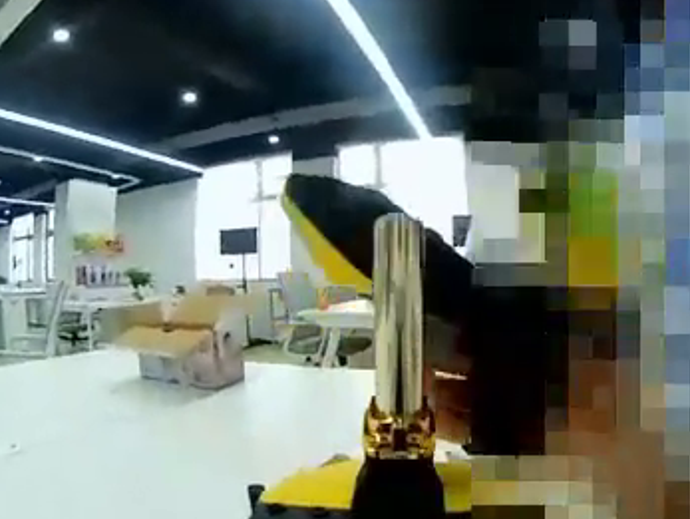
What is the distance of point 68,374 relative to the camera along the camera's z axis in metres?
0.86

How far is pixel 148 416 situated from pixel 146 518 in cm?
33.5

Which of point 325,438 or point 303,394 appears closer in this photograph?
point 325,438

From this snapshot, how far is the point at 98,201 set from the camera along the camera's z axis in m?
4.56

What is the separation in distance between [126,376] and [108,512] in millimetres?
634

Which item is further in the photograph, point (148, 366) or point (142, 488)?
point (148, 366)

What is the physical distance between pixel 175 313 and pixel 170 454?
54.0cm

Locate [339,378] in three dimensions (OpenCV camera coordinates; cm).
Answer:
(-1.7, 26.8, 92.1)

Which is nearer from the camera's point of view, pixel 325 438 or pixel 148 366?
pixel 325 438

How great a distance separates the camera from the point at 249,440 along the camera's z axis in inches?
21.95

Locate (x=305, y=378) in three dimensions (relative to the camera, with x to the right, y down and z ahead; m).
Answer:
(-0.094, 0.268, 0.922)

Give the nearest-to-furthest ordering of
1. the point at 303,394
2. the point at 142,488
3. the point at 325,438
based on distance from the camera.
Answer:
the point at 142,488
the point at 325,438
the point at 303,394

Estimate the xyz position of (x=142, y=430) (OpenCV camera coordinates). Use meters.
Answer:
(-0.326, 0.264, 0.567)

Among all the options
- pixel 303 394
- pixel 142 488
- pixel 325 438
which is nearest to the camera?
pixel 142 488

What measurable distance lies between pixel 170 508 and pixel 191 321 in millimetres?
608

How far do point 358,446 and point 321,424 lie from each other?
4.29 inches

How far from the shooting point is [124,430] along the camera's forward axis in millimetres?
559

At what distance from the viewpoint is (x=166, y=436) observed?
1.815 ft

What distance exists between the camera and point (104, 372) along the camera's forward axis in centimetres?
91.1

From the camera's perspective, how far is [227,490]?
1.337ft

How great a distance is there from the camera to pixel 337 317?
7.930ft

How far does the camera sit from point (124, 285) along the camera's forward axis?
14.477ft

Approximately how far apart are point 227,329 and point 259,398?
0.587ft
